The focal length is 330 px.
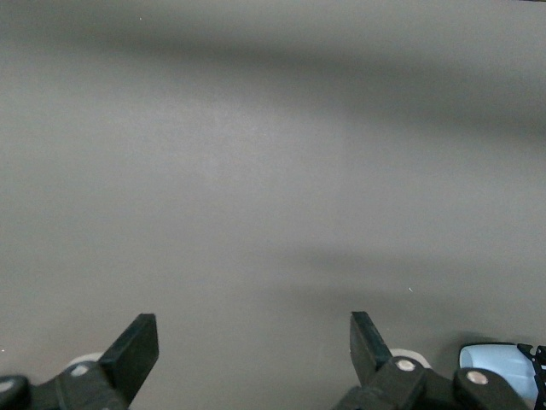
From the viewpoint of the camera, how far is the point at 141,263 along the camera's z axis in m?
0.566

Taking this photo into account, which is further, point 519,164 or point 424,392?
point 519,164

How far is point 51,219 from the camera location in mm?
564

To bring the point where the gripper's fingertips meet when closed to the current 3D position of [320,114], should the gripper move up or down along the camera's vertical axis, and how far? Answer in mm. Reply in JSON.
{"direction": "up", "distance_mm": 215}

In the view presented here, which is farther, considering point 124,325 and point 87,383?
point 124,325

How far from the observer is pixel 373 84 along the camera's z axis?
1.726 ft

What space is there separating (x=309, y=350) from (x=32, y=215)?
530 millimetres

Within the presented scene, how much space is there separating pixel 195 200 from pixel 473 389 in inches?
19.79

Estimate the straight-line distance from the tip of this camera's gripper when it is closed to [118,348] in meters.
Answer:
0.066

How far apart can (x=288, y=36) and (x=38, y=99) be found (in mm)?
427

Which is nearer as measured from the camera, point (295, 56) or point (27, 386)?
point (27, 386)

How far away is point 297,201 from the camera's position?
1.793 feet

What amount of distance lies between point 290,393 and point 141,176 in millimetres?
454

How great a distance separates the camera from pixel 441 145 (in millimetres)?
531

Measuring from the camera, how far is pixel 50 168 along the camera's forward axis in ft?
1.826

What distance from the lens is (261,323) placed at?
56.7 cm

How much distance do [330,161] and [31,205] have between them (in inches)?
20.24

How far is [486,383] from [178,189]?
20.35 inches

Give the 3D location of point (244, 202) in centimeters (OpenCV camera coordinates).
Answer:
(-5.2, -1.0, 55.0)

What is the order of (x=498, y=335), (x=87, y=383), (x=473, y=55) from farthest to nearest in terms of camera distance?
(x=498, y=335)
(x=473, y=55)
(x=87, y=383)

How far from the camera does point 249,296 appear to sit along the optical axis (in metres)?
0.563

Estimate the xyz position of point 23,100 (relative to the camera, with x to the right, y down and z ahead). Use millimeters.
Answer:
(-422, -181, 548)

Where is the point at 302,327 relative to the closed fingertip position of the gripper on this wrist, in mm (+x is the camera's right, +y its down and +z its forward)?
(56, 141, 400)

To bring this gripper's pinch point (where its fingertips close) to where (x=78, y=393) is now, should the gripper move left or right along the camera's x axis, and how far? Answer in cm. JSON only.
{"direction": "left", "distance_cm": 4.6}

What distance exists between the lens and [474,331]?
1.823ft

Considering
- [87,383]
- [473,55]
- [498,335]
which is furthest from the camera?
[498,335]

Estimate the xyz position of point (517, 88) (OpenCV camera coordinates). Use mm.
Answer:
(382, -190, 518)
